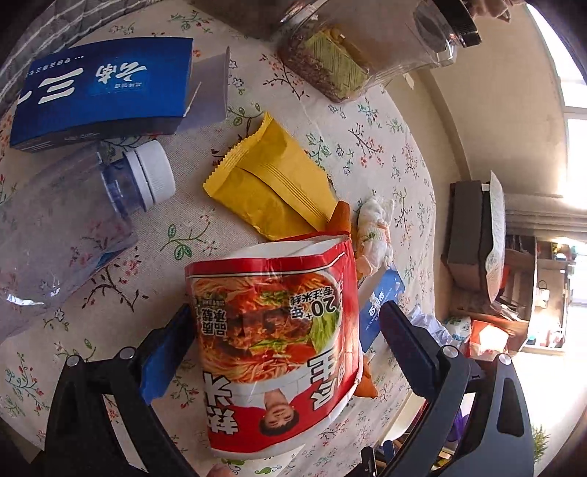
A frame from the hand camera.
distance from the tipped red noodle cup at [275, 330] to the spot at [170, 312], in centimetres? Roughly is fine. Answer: around 9 centimetres
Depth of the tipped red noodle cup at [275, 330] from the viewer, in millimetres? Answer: around 71 millimetres
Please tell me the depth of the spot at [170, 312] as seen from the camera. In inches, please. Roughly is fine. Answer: around 5 inches
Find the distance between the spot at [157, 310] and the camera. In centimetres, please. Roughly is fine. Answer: around 12 centimetres
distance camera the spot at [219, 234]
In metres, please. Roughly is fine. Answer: around 0.14 metres
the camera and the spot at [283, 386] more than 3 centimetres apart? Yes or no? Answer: yes
